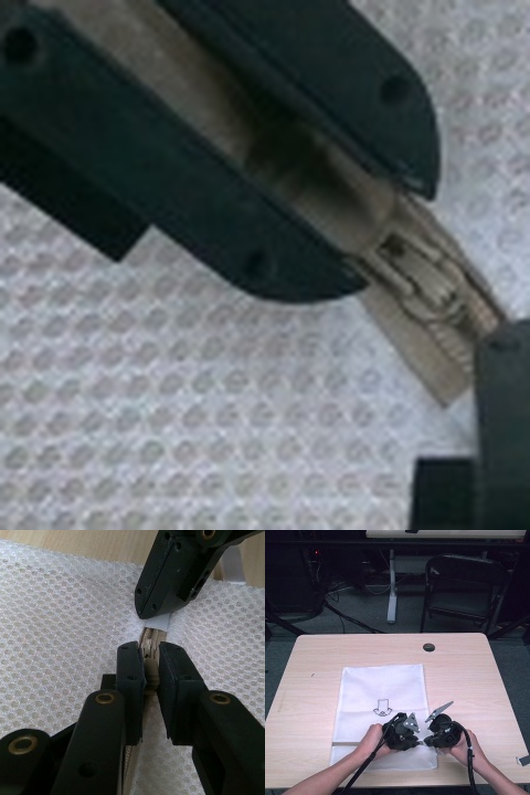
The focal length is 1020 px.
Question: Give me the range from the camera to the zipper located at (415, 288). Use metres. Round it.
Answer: 0.12m

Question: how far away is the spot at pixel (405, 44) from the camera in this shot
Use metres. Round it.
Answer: 0.12m

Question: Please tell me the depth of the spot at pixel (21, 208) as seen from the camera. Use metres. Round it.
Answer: 0.14m

